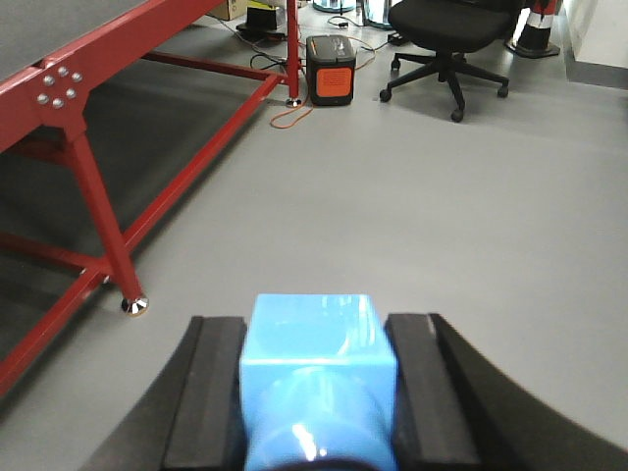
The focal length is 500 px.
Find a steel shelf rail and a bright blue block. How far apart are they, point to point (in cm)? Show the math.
Steel shelf rail: at (46, 93), depth: about 96.4 cm
Bright blue block: at (319, 362), depth: about 9.5 cm
Gap in the image plane: about 57.7 cm
Depth gap = 96.4 - 9.5 = 86.9 cm
Distance = sqrt(gap in the image plane^2 + depth gap^2) = sqrt(57.7^2 + 86.9^2) = 104.3 cm
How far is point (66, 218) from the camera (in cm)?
179.8
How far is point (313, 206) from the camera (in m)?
1.87
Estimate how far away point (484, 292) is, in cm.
158.0
